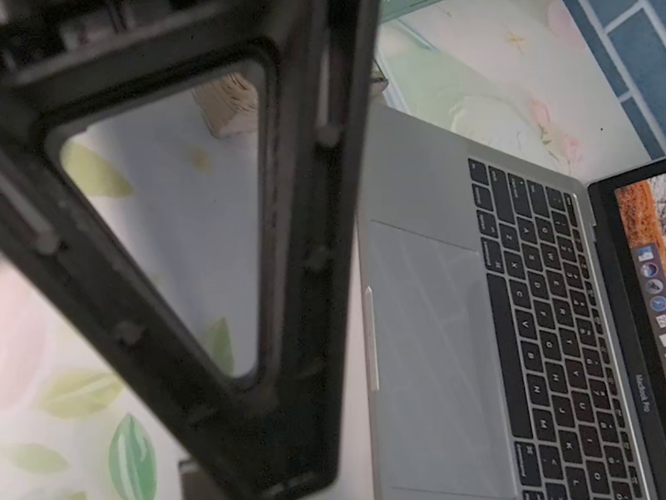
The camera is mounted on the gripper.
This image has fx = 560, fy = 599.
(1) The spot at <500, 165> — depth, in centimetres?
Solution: 45
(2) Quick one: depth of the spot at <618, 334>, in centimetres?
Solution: 45
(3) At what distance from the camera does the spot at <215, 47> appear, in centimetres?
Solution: 7
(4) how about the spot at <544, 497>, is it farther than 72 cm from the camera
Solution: Nope.
